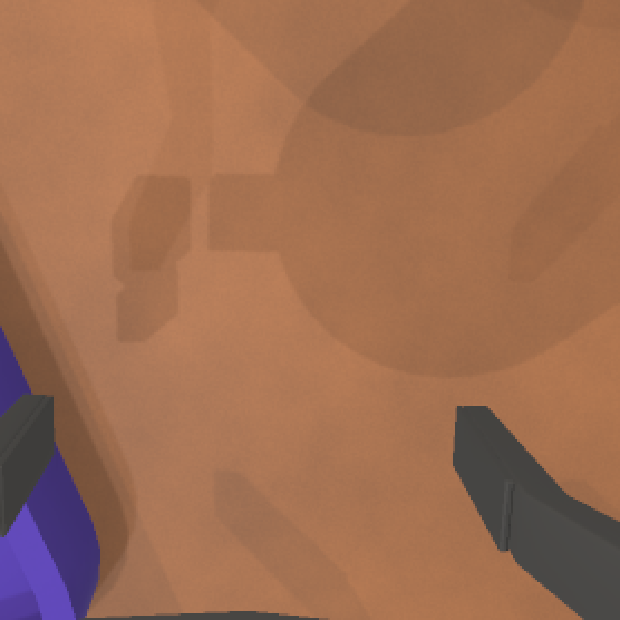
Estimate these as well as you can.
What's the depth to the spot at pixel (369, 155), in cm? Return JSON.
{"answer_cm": 14}
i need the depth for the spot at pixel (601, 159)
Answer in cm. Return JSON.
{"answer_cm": 15}
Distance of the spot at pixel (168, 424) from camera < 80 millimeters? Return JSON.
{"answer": false}
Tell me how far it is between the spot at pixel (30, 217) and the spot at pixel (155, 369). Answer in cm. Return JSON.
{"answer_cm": 5}
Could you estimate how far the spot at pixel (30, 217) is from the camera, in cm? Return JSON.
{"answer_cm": 14}
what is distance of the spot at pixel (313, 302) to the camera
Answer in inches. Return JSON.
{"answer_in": 6}
